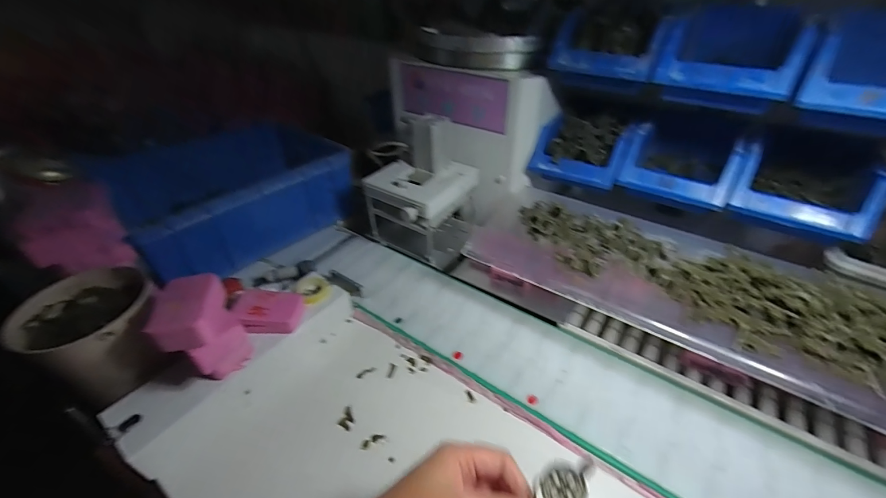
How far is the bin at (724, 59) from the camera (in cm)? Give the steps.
Edge pixels: (657, 59), (806, 59)
True span ≈ 17.8 cm
Apparent span = 806 − 657 = 149 px
Focal length ≈ 380 px
Distance from the camera = focal length × true span / apparent span = 380 × 17.8 / 149 = 45.4 cm
